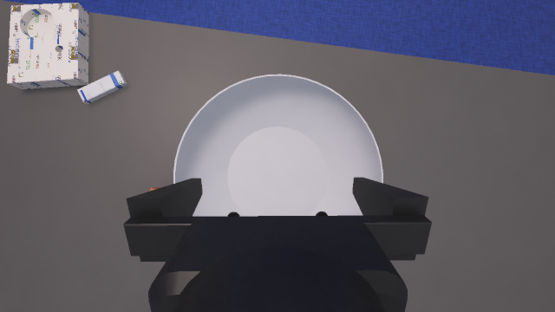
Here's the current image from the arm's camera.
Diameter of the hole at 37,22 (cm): 4.2 centimetres
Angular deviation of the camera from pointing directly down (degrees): 8 degrees
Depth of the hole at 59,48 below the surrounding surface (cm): 0.7 centimetres
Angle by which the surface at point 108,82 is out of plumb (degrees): 90 degrees
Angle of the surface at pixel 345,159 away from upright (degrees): 53 degrees
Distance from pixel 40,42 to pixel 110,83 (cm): 10.1 centimetres
